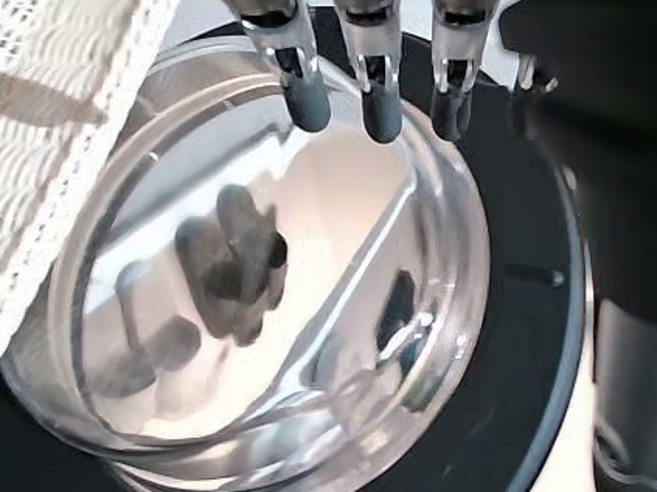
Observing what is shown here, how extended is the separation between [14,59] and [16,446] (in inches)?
8.90

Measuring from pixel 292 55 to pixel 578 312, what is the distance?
196 millimetres

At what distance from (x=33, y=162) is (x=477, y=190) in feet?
0.769

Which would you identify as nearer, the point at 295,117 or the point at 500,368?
the point at 295,117

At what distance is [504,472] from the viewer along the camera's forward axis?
0.224 m

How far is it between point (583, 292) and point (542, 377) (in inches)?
2.06

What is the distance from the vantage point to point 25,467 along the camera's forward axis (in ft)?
1.034

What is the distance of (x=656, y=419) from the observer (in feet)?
0.209

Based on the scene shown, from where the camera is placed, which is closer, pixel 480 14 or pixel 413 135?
pixel 480 14

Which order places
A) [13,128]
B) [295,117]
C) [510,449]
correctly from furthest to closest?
[13,128]
[510,449]
[295,117]

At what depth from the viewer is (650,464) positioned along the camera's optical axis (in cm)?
6.7

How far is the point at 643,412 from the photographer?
0.211 feet

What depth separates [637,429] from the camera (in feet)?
0.218

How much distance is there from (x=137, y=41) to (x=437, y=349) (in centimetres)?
22.8

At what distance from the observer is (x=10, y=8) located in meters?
0.282

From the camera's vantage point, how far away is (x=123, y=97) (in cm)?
27.3

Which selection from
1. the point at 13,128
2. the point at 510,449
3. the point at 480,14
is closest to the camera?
the point at 480,14

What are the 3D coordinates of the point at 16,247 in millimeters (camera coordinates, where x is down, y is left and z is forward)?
(1, 143, 247)

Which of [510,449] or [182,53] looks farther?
[182,53]

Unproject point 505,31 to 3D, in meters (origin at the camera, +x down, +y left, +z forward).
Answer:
(-0.029, -0.024, 0.066)

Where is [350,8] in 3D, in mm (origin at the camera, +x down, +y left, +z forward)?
(-62, -6, 132)

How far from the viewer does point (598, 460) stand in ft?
0.255

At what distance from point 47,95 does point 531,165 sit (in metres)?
0.268
